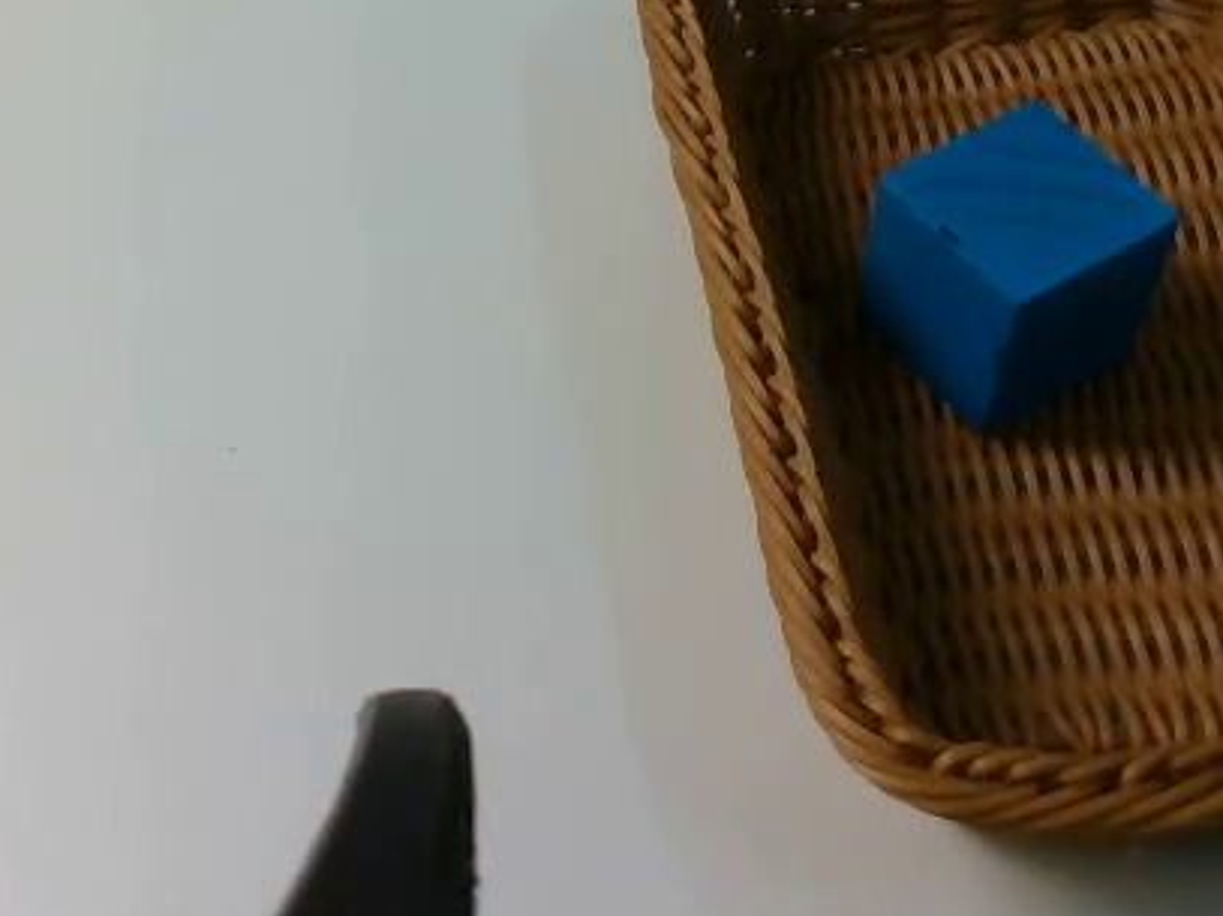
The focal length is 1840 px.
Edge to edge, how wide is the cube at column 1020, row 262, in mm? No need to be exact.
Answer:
73
